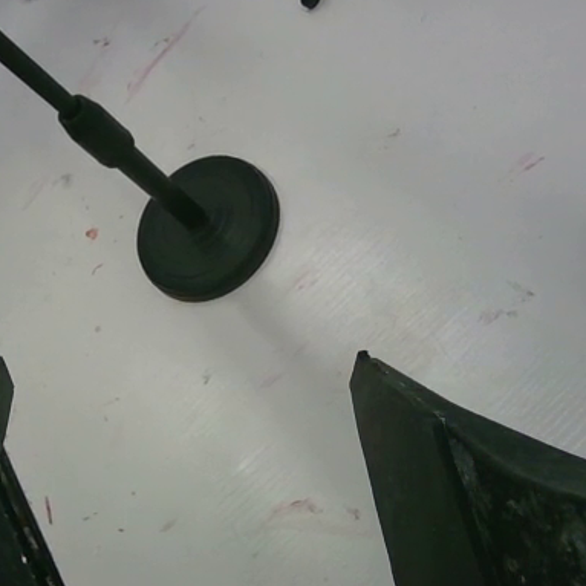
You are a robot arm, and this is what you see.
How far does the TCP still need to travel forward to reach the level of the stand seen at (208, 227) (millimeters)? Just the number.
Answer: 222
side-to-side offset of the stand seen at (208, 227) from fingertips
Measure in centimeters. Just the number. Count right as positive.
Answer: +1.1
